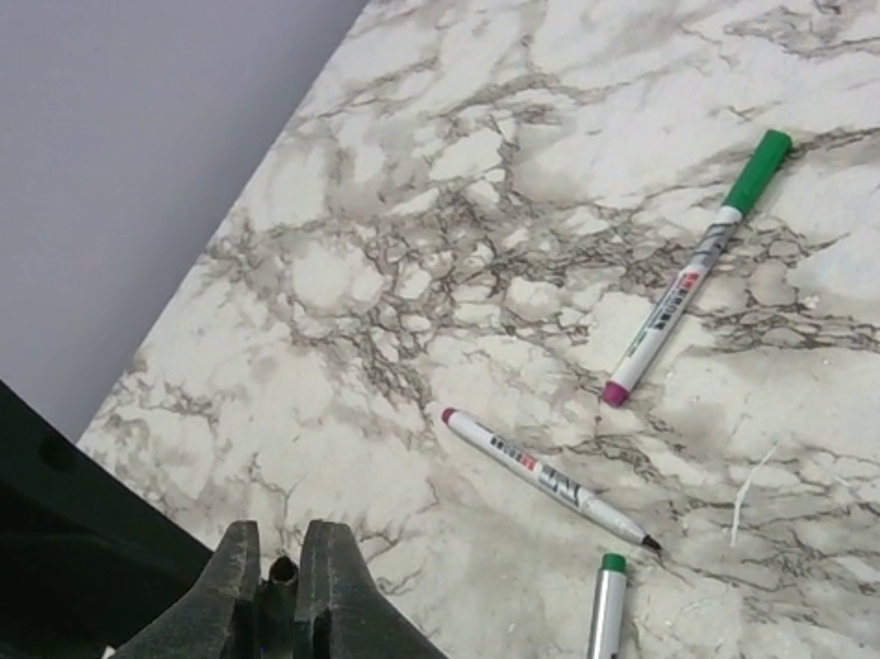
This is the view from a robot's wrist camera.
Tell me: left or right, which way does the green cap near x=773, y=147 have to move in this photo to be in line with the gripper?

Left.

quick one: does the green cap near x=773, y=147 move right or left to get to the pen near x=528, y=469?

Left.

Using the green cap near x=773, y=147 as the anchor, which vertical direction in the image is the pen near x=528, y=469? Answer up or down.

Down.

